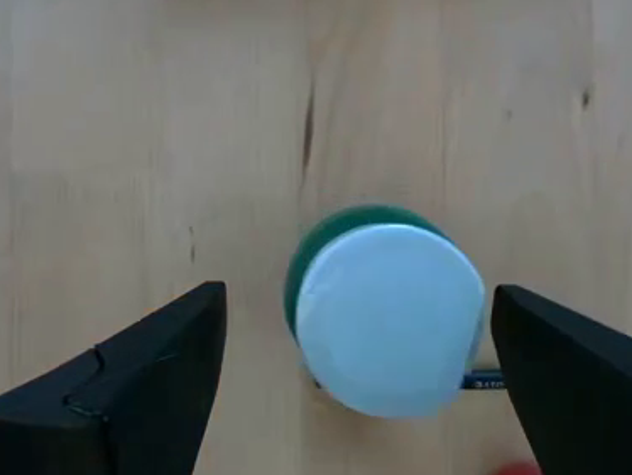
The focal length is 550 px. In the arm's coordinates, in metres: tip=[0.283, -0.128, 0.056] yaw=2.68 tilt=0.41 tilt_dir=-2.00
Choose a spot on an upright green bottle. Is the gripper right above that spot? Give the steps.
Upright green bottle: pixel (386, 313)
Going straight down, the gripper lands at: (358, 307)
Error right in the image ≈ 0.002 m
Error up in the image ≈ 0.003 m
Image right, in the arm's axes = (cos(yaw), sin(yaw)) = (cos(2.68), sin(2.68)) = (-0.895, 0.445)
Image up, in the arm's axes = (-sin(yaw), cos(yaw)) = (-0.445, -0.895)
Move = error right * image right + error up * image up = 0.002 * (-0.895, 0.445) + 0.003 * (-0.445, -0.895) = (-0.003, -0.002) m
New position = tip + move = (0.283, -0.128) + (-0.003, -0.002) = (0.280, -0.130) m
Length of the move = sqrt((-0.003)^2 + (-0.002)^2) = 0.004 m
Lined up (within 0.02 m)? 0.004 < 0.02, so yes
